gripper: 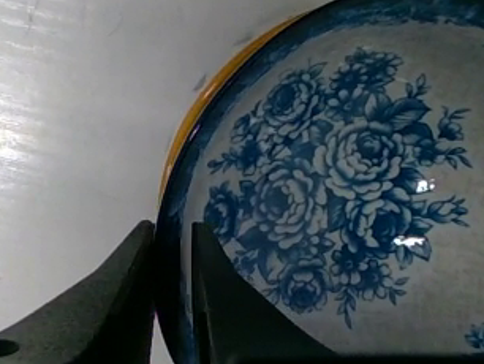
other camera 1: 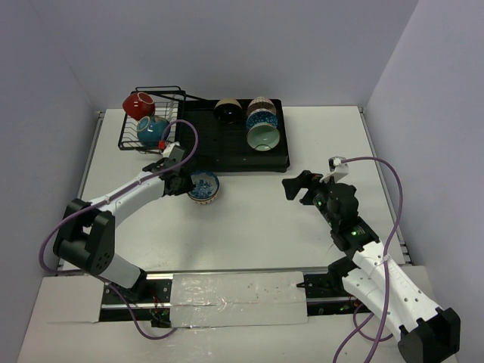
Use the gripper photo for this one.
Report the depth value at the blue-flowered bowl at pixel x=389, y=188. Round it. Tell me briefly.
Roughly 19 cm.
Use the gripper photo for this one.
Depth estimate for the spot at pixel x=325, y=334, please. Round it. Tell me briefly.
Somewhere near 19 cm.
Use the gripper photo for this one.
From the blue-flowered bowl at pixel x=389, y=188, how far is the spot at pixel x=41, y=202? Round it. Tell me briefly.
About 11 cm.
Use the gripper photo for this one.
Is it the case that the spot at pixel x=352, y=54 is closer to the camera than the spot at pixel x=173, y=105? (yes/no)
yes
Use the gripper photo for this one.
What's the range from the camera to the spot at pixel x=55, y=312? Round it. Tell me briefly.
9 cm.
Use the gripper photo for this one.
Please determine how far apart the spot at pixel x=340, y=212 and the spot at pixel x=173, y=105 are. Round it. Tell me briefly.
roughly 6 cm
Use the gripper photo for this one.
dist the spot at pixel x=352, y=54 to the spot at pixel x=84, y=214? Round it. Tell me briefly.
Around 10 cm, point to point.
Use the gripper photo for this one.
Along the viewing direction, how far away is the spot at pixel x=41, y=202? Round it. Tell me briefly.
Depth: 20 cm.
